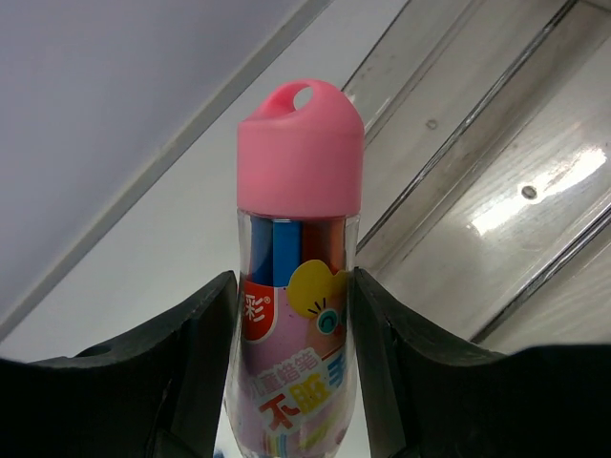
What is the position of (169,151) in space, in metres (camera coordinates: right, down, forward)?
(-0.155, -0.091, 0.424)

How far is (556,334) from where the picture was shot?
217 mm

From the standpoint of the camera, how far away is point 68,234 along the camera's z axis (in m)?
0.485

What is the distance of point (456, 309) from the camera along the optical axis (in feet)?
0.800

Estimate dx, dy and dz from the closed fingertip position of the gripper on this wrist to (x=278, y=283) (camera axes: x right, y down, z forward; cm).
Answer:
(-0.4, -0.3, -2.8)

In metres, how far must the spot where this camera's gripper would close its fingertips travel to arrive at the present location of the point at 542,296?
0.164

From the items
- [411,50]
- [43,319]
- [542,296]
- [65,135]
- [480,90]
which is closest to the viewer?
[542,296]

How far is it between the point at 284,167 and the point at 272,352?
59 millimetres

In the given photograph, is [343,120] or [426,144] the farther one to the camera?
[426,144]

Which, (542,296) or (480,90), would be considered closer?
(542,296)

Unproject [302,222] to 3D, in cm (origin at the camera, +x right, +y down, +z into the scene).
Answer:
(-0.2, -0.3, 11.8)

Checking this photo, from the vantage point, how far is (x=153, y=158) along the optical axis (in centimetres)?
43.8

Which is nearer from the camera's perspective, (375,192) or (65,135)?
(375,192)

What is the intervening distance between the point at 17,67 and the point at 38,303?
355 mm

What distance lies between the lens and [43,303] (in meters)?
0.510

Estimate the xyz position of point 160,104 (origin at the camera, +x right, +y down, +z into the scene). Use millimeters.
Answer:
(-149, -130, 383)

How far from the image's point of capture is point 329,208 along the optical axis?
11.9 cm

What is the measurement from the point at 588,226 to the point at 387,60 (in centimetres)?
18.3

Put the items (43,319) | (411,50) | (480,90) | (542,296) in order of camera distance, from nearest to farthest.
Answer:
(542,296) < (480,90) < (411,50) < (43,319)

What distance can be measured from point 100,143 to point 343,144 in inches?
14.10

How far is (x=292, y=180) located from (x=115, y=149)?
0.360 m

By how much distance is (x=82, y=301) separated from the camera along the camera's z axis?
46.2 centimetres

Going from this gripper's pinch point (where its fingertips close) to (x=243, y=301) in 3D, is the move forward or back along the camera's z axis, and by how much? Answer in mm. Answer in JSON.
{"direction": "back", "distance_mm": 39}

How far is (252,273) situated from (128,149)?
354 mm

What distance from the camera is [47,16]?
27.4cm

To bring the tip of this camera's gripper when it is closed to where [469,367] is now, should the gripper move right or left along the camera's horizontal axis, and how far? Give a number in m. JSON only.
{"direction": "right", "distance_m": 0.019}

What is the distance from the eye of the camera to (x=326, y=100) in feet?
0.398
